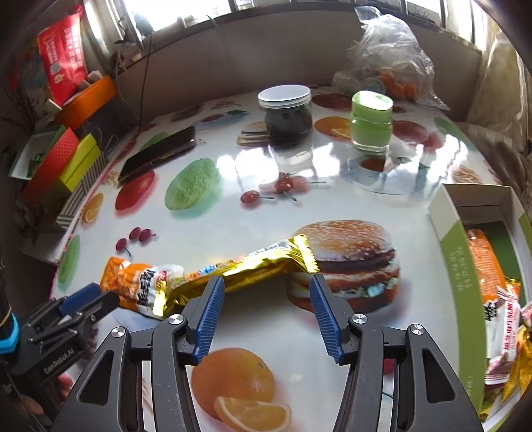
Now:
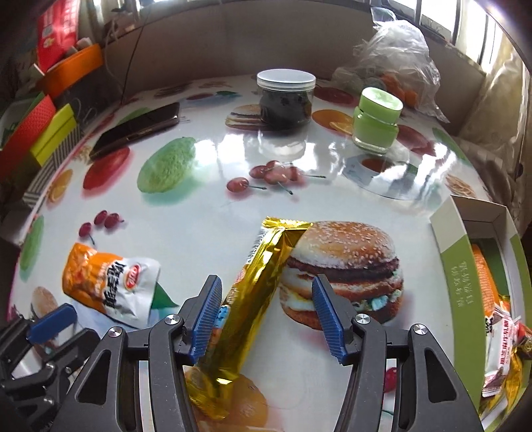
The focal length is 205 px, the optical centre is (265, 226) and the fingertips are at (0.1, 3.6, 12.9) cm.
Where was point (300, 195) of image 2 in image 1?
[303, 201]
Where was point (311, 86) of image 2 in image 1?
[307, 99]
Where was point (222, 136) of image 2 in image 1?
[235, 154]
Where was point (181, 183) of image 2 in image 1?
[202, 199]
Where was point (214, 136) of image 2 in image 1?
[228, 155]
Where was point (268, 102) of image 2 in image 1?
[272, 119]
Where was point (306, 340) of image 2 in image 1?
[308, 323]
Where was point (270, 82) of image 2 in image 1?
[269, 102]
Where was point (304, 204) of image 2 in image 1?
[307, 209]
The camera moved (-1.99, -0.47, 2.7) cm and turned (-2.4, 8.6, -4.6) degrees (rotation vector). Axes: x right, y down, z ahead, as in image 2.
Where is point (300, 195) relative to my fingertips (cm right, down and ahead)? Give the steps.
Same point in image 1: (303, 201)
Lens distortion: small
Without the rotation = (303, 201) rotated by (2.4, -8.6, 4.6) degrees = (274, 195)
Shift in x = 274 - 300 = -26 px
Pixels from centre = 274 - 265 = 9 px
Depth = (focal length * move right - pixels from centre * move ahead) / shift = (205 * (-1.99) - 9 * 2.7) / (-26) = (-407.95 - 24.3) / (-26) = -432.25 / (-26) = 16.6 cm
Right of the camera = (x - centre x) * depth / focal length = (300 - 265) * 16.6 / 205 = 2.8 cm
Down from the camera = (y - centre y) * depth / focal length = (195 - 226) * 16.6 / 205 = -2.5 cm
Offset = (right, down, depth) - fingertips = (2.8, -2.5, 16.6) - (0.1, 3.6, 12.9) = (2.7, -6.1, 3.7) cm
Would the fingertips close on that exact spot? no
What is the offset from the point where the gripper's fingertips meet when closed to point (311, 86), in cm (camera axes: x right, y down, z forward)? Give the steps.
Same point in image 1: (307, 99)
Lens distortion: noticeable, but triangulation still works here
Without the rotation = (307, 99) rotated by (2.4, -8.6, 4.6) degrees = (287, 93)
Shift in x = 287 - 311 = -24 px
Pixels from centre = 287 - 265 = 22 px
Depth = (focal length * move right - pixels from centre * move ahead) / shift = (205 * (-1.99) - 22 * 2.7) / (-24) = (-407.95 - 59.4) / (-24) = -467.35 / (-24) = 19.5 cm
Right of the camera ≈ 5.4 cm
Down from the camera ≈ -16.3 cm
Offset = (right, down, depth) - fingertips = (5.4, -16.3, 19.5) - (0.1, 3.6, 12.9) = (5.3, -19.9, 6.6) cm
Would the fingertips close on that exact spot? no
